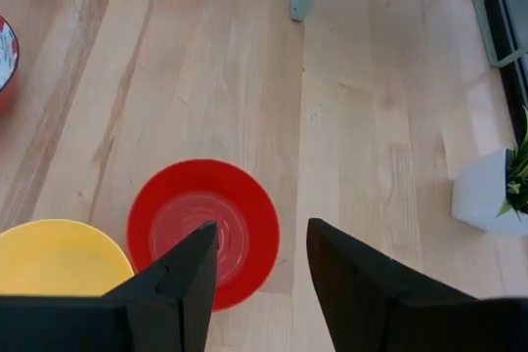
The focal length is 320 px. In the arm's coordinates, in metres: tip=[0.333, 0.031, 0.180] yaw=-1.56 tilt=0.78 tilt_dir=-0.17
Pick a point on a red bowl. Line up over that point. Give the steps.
Red bowl: at (200, 191)
Going straight down, the gripper lands at: (204, 281)
Error right in the image ≈ -0.008 m
Error up in the image ≈ 0.077 m
Image right, in the arm's axes = (cos(yaw), sin(yaw)) = (cos(-1.56), sin(-1.56)) = (0.011, -1.000)
Image up, in the arm's axes = (-sin(yaw), cos(yaw)) = (1.000, 0.011)
Move = error right * image right + error up * image up = -0.008 * (0.011, -1.000) + 0.077 * (1.000, 0.011) = (0.077, 0.009) m
New position = tip + move = (0.333, 0.031) + (0.077, 0.009) = (0.410, 0.040) m
Distance to move = sqrt(0.077^2 + 0.009^2) = 0.078 m
Lined up already (within 0.02 m)? 0.078 >= 0.02, so no
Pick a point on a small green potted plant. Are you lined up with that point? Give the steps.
Small green potted plant: at (496, 197)
Going straight down, the gripper lands at: (204, 281)
Error right in the image ≈ 0.267 m
Error up in the image ≈ 0.074 m
Image right, in the arm's axes = (cos(yaw), sin(yaw)) = (cos(-1.56), sin(-1.56)) = (0.011, -1.000)
Image up, in the arm's axes = (-sin(yaw), cos(yaw)) = (1.000, 0.011)
Move = error right * image right + error up * image up = 0.267 * (0.011, -1.000) + 0.074 * (1.000, 0.011) = (0.077, -0.266) m
New position = tip + move = (0.333, 0.031) + (0.077, -0.266) = (0.410, -0.235) m
Distance to move = sqrt(0.077^2 + (-0.266)^2) = 0.277 m
Lined up (within 0.02 m)? 0.277 >= 0.02, so no
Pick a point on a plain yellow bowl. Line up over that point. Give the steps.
Plain yellow bowl: at (50, 257)
Going straight down, the gripper lands at: (204, 281)
Error right in the image ≈ -0.124 m
Error up in the image ≈ 0.013 m
Image right, in the arm's axes = (cos(yaw), sin(yaw)) = (cos(-1.56), sin(-1.56)) = (0.011, -1.000)
Image up, in the arm's axes = (-sin(yaw), cos(yaw)) = (1.000, 0.011)
Move = error right * image right + error up * image up = -0.124 * (0.011, -1.000) + 0.013 * (1.000, 0.011) = (0.012, 0.124) m
New position = tip + move = (0.333, 0.031) + (0.012, 0.124) = (0.345, 0.155) m
Distance to move = sqrt(0.012^2 + 0.124^2) = 0.125 m
Lined up already (within 0.02 m)? 0.125 >= 0.02, so no
